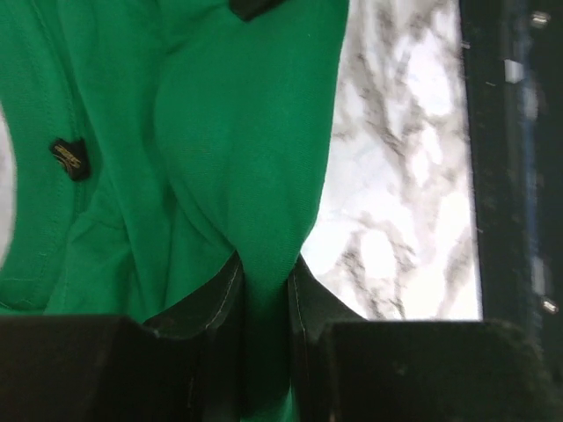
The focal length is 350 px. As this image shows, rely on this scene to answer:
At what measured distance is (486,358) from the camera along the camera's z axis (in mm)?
32

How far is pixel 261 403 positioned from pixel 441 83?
22.8 cm

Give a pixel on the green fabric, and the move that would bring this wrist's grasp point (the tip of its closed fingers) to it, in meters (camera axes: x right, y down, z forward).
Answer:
(220, 132), offset (-0.017, -0.049, -0.024)

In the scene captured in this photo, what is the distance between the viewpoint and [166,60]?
0.152 metres

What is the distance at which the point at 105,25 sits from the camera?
0.141 meters

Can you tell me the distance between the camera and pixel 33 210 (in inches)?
5.65

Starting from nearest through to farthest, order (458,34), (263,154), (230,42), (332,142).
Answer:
(263,154) < (230,42) < (332,142) < (458,34)

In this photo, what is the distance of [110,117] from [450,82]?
219 millimetres

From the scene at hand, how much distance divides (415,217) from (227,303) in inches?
7.32

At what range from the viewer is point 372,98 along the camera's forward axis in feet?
0.707

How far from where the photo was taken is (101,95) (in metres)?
0.142

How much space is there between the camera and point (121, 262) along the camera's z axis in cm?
14.7

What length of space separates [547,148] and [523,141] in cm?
3.0

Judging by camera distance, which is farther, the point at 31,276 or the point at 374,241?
the point at 374,241

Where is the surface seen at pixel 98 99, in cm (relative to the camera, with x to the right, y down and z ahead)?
(-7.7, -4.8, 14.1)

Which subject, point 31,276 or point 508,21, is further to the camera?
point 508,21

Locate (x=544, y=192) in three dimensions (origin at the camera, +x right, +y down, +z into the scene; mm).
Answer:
(222, -20, 291)

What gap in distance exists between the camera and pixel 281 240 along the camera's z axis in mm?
115
